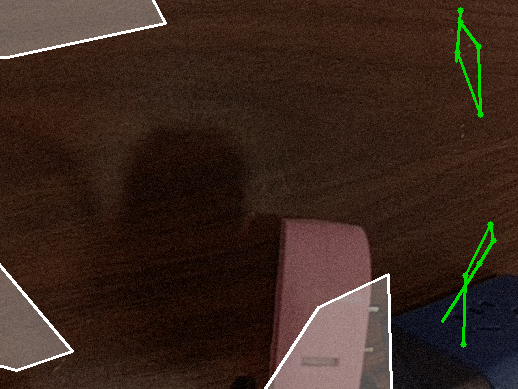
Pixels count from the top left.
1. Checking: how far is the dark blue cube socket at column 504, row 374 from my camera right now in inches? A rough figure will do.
About 3 inches
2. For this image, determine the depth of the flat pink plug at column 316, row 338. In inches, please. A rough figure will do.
About 3 inches
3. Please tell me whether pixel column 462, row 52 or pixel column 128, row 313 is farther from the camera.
Pixel column 462, row 52
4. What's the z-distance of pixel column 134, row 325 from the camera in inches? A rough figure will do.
About 5 inches
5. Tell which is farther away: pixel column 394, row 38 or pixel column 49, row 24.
Pixel column 394, row 38
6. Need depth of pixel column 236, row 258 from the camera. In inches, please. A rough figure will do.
About 5 inches
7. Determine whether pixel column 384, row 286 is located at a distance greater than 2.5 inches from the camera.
Yep
